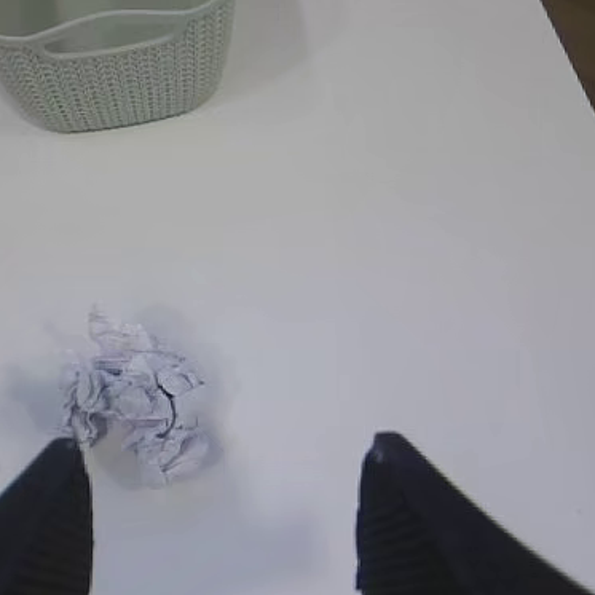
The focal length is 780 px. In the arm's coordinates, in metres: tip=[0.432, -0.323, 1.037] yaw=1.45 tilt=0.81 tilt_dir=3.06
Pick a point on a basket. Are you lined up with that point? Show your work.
Basket: at (104, 35)
Where the gripper would land, going straight down: (230, 562)
Offset right in the picture ≈ -0.061 m
Offset up in the picture ≈ 0.256 m
Picture right, in the arm's axes = (cos(yaw), sin(yaw)) = (cos(1.45), sin(1.45)) = (0.121, 0.993)
Picture up, in the arm's axes = (-sin(yaw), cos(yaw)) = (-0.993, 0.121)
Move = offset right × picture right + offset up × picture up = -0.061 × (0.121, 0.993) + 0.256 × (-0.993, 0.121) = (-0.262, -0.030) m
Target = tip + move = (0.432, -0.323) + (-0.262, -0.030) = (0.170, -0.353) m
Length of the move = √((-0.262)² + (-0.030)²) = 0.264 m
Lined up (within 0.02 m)? 0.264 ≥ 0.02, so no
